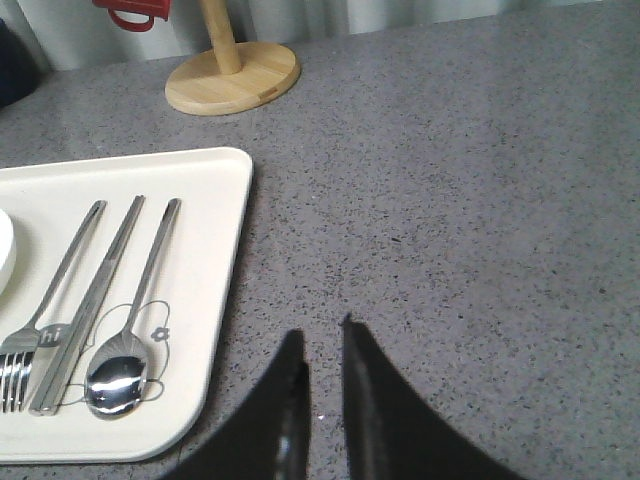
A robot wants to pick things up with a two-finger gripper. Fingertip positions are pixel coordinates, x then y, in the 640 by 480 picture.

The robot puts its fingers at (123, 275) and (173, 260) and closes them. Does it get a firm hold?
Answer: No

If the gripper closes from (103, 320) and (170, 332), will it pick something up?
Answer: Yes

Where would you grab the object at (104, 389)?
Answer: [[115, 317], [157, 318]]

